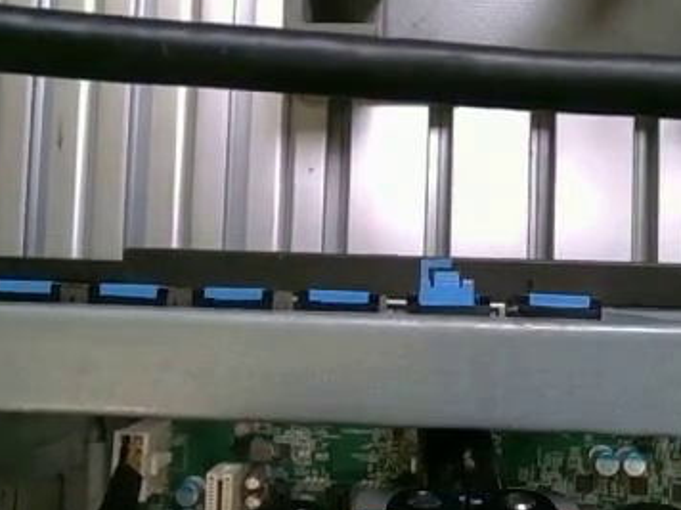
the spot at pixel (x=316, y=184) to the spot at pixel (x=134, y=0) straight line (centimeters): 10.4
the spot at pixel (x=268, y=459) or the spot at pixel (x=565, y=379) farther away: spot at pixel (x=268, y=459)
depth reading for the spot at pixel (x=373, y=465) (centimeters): 26.7
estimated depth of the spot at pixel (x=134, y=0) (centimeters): 30.3
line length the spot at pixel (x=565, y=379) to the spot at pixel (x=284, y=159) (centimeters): 19.7
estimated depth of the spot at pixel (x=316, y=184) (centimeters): 29.2
